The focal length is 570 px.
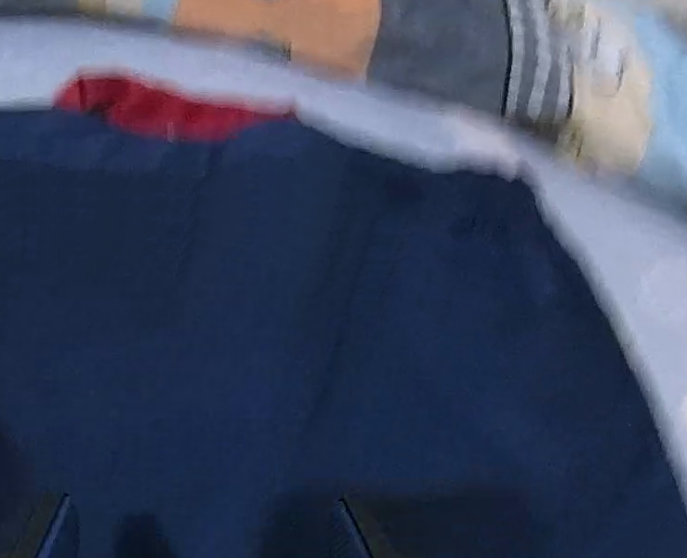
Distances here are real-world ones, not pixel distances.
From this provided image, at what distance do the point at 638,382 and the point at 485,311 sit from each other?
88mm

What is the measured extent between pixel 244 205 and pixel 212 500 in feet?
0.417

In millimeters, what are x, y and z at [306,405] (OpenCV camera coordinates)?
(-12, 43, 193)

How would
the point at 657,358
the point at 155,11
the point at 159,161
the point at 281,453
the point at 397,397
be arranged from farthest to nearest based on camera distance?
1. the point at 155,11
2. the point at 657,358
3. the point at 159,161
4. the point at 397,397
5. the point at 281,453

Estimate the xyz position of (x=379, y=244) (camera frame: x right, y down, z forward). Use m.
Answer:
(0.018, -0.017, 0.281)

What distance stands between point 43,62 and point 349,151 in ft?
0.868

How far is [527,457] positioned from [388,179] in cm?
15.9

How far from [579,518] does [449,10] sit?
395mm

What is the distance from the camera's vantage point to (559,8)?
0.469 m

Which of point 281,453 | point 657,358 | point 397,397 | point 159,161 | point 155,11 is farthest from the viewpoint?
point 155,11

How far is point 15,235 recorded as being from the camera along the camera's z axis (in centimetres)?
21.4

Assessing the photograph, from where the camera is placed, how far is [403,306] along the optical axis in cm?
26.1

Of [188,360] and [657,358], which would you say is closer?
[188,360]

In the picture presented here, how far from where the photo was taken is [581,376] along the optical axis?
0.871ft

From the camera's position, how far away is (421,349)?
0.245 meters

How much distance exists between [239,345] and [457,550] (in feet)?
0.351

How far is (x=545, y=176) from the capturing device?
0.460 meters

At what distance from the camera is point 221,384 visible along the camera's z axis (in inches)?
7.36

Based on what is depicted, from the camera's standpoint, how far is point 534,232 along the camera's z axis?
318mm

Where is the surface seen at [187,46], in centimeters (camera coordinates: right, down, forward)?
(-12.1, -20.0, 44.9)

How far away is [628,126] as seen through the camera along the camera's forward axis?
0.471 meters

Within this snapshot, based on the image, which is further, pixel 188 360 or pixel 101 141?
pixel 101 141

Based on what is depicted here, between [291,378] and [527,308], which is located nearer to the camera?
[291,378]
